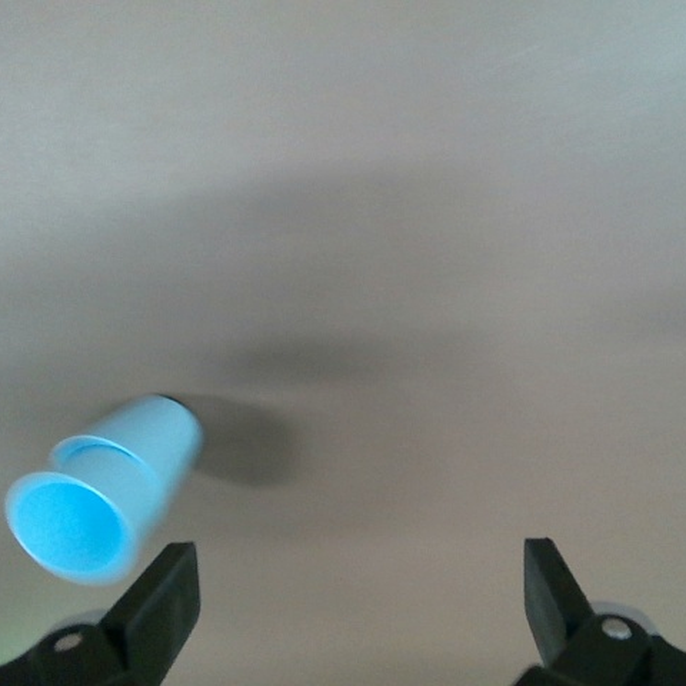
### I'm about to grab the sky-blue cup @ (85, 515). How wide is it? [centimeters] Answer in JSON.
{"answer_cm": 8.2}

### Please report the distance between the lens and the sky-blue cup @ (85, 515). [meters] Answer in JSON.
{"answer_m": 0.343}

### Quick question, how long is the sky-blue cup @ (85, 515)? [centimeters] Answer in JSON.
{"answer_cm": 13.7}

